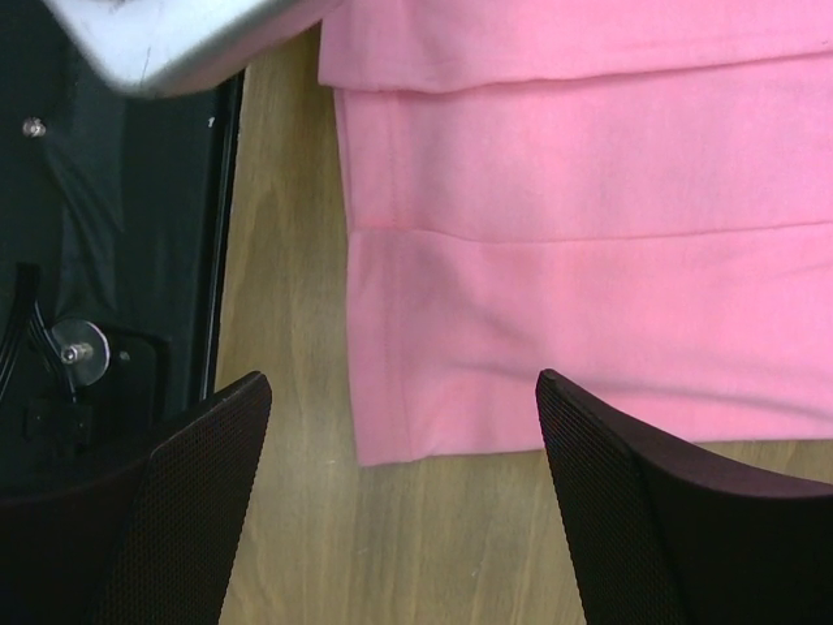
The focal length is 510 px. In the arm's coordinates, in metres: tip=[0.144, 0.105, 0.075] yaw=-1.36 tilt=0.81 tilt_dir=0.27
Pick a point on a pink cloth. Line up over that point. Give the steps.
Pink cloth: pixel (622, 233)
Going straight down, the gripper lands at: (415, 351)
Error right in the image ≈ 0.085 m
Error up in the image ≈ 0.048 m
Image right, in the arm's axes = (cos(yaw), sin(yaw)) = (cos(-1.36), sin(-1.36)) = (0.209, -0.978)
Image up, in the arm's axes = (-sin(yaw), cos(yaw)) = (0.978, 0.209)
Move = error right · image right + error up · image up = 0.085 · (0.209, -0.978) + 0.048 · (0.978, 0.209) = (0.065, -0.073) m
Goal = tip + move = (0.144, 0.105) + (0.065, -0.073) = (0.209, 0.032) m
Length of the move = √(0.065² + (-0.073)²) = 0.098 m
Lined up before moving (within 0.02 m)? 0.098 ≥ 0.02, so no
